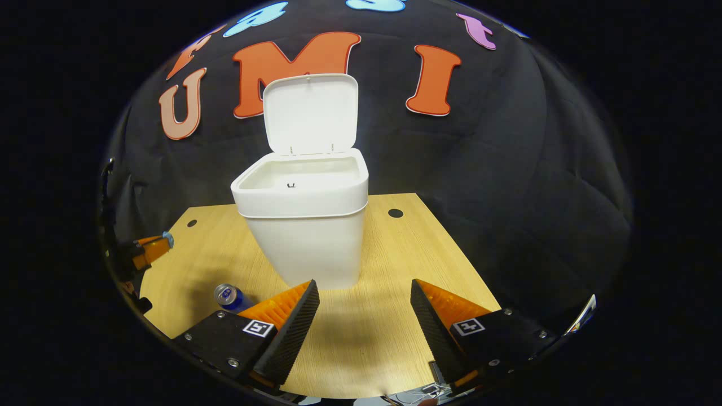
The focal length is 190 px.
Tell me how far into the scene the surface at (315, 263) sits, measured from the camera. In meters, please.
Estimated at 0.300 meters.
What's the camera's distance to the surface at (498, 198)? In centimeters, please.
Close to 55.5 centimeters.
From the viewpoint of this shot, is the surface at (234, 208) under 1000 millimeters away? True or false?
True.
